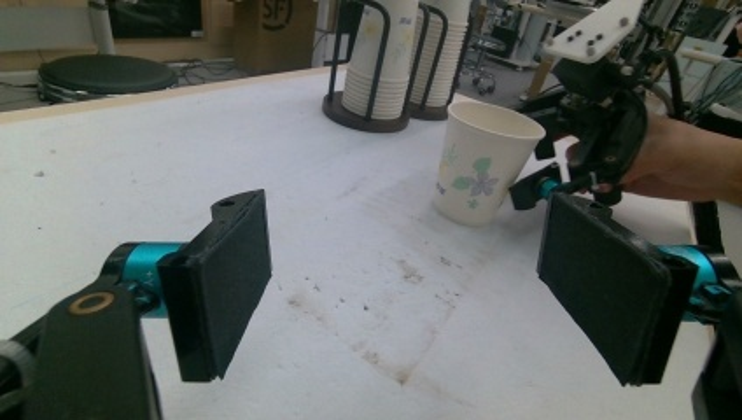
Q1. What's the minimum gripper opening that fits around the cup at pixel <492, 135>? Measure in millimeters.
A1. 57 millimeters

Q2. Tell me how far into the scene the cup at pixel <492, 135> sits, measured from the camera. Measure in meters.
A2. 0.254 meters

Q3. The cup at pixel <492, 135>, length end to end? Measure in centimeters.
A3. 9.6 centimeters

